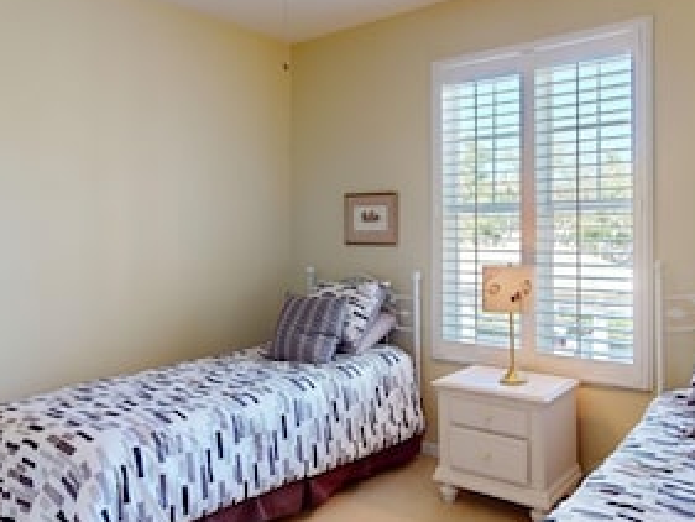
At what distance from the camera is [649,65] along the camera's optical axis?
251 cm

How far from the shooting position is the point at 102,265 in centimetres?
363

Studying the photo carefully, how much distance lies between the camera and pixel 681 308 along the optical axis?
8.13 ft

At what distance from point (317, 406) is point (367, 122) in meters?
1.82

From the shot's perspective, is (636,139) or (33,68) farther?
(33,68)

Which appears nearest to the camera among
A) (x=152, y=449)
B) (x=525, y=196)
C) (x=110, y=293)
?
(x=152, y=449)

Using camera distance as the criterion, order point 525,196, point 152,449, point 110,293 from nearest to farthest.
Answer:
point 152,449, point 525,196, point 110,293

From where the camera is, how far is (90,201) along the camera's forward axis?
3.57m

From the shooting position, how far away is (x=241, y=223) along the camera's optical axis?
4.20 meters

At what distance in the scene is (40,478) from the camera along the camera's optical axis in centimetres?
231

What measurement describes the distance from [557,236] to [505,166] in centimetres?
49

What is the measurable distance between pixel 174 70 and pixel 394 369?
7.24 ft

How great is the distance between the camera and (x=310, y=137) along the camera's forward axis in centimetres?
426

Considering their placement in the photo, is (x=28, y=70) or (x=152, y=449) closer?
(x=152, y=449)

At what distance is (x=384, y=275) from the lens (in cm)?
380

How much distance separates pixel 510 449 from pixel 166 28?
10.0ft

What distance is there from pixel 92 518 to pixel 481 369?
181cm

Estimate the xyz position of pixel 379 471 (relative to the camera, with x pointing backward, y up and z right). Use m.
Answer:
(-3.33, -1.12, 0.21)

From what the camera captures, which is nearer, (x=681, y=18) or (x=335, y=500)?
(x=681, y=18)

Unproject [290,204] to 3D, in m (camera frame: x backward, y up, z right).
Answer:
(-4.43, 0.41, -0.34)

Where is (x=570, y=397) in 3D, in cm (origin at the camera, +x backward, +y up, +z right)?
(-275, -65, 108)

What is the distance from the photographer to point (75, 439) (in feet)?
7.64

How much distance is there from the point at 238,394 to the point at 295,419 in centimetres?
28
